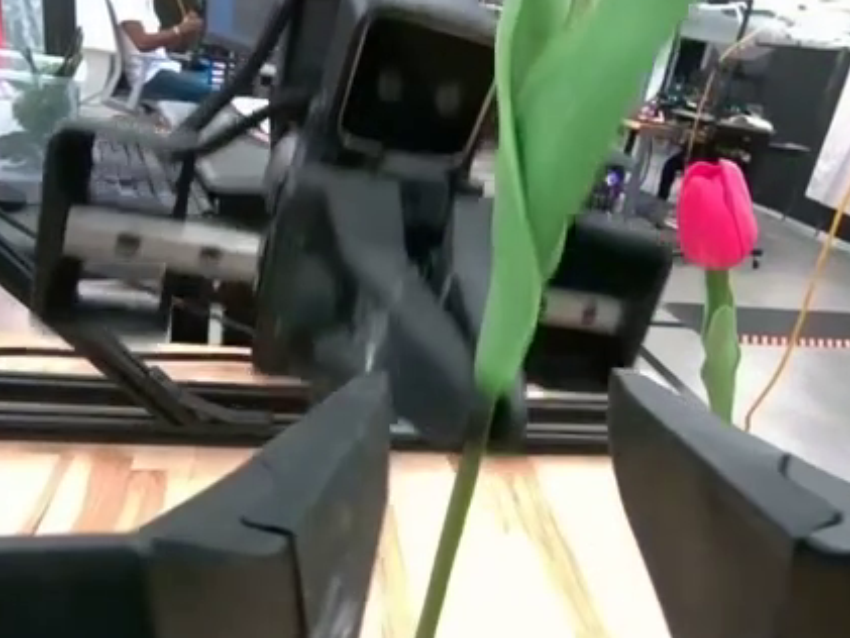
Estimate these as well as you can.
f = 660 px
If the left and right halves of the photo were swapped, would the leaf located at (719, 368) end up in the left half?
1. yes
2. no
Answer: 1
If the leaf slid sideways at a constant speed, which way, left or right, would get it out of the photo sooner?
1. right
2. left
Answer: 1
